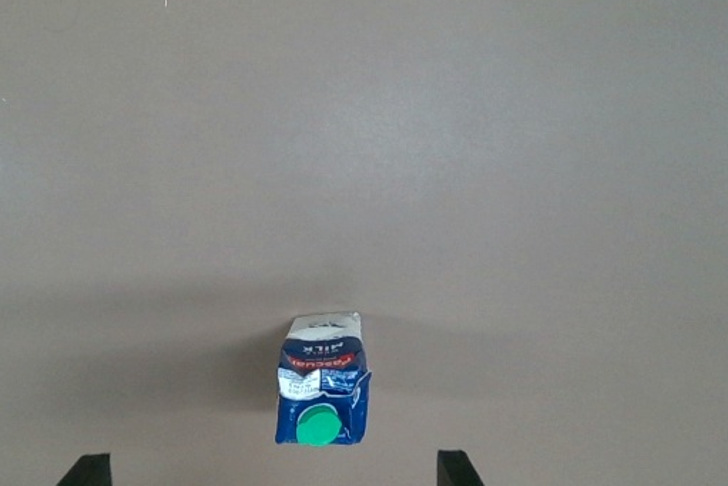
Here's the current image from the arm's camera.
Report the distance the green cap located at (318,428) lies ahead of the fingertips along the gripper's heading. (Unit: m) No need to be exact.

Approx. 0.24 m.

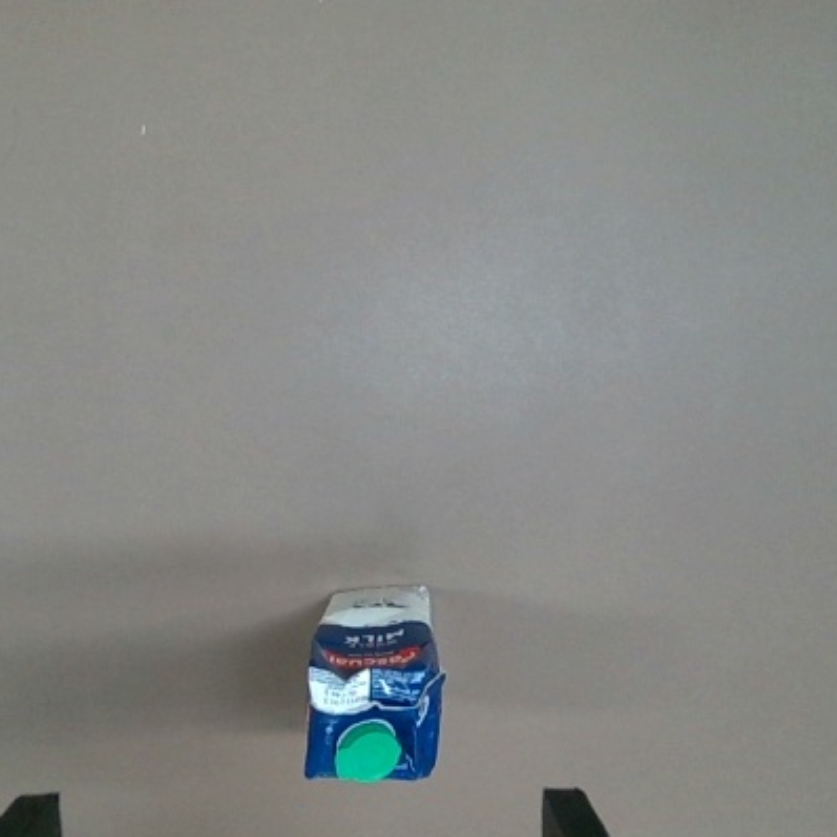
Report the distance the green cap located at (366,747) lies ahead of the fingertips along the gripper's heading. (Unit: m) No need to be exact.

Approx. 0.24 m.

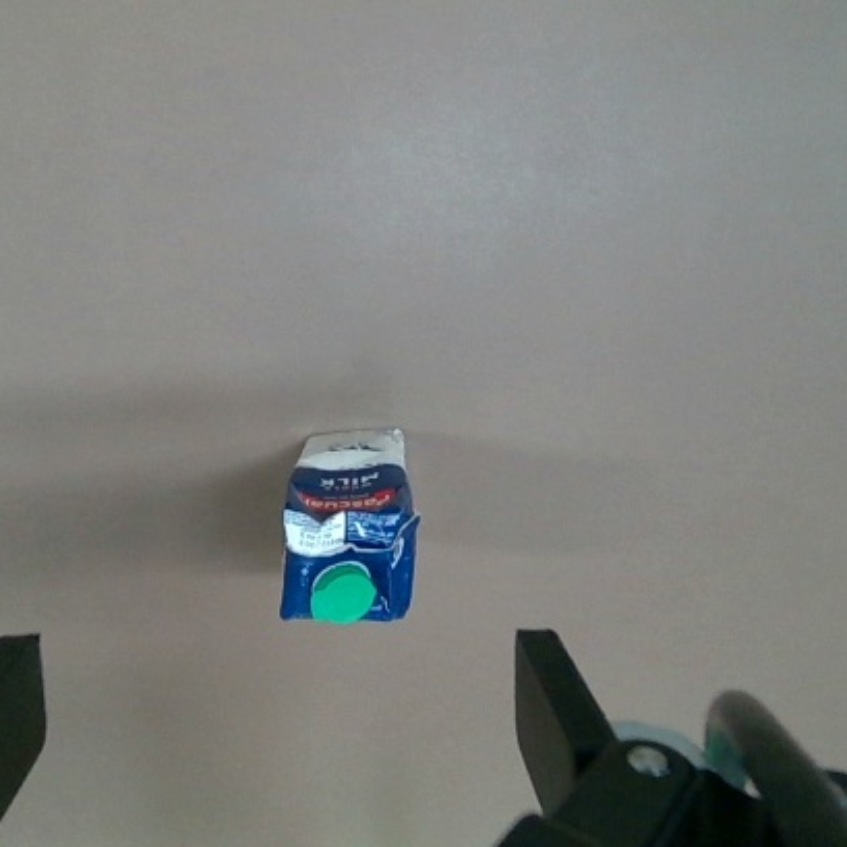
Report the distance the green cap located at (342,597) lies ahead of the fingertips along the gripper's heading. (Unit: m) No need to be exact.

Approx. 0.24 m.

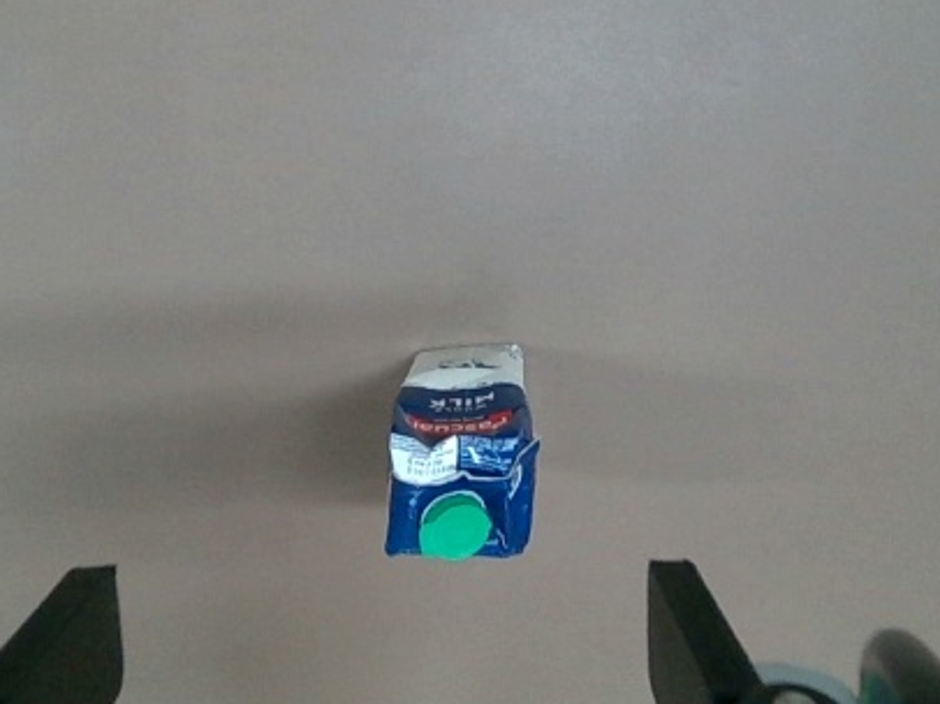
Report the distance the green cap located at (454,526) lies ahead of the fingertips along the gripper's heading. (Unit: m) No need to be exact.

Approx. 0.25 m.

